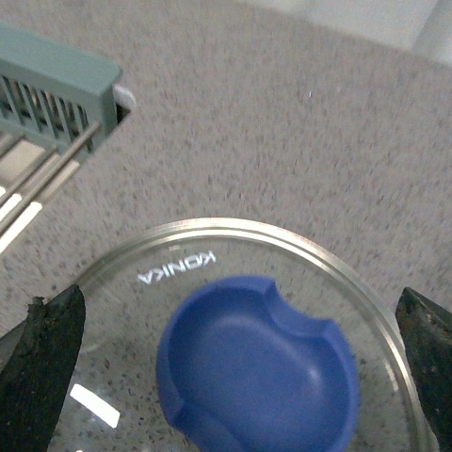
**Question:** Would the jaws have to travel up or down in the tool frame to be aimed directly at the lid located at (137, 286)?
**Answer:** down

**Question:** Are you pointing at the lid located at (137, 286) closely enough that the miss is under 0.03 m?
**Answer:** no

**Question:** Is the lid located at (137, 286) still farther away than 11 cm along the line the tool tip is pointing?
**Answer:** no

